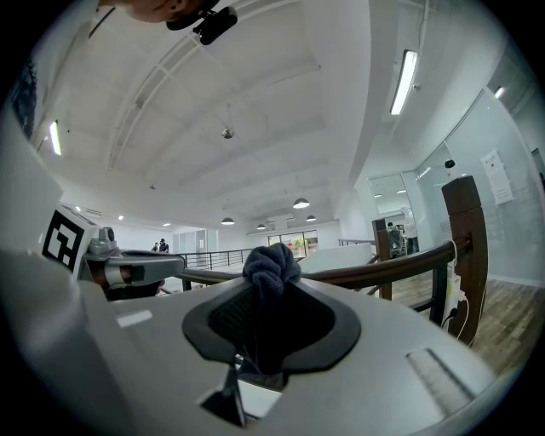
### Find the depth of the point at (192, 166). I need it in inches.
Depth: 133.0 in.

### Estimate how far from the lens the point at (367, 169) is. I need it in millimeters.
2541 mm.

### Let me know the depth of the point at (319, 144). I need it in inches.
About 123.9 in from the camera.

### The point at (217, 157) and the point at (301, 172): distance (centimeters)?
I'd say 277.4 cm.

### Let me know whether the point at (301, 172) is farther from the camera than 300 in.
No.

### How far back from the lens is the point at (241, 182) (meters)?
About 4.626 m.

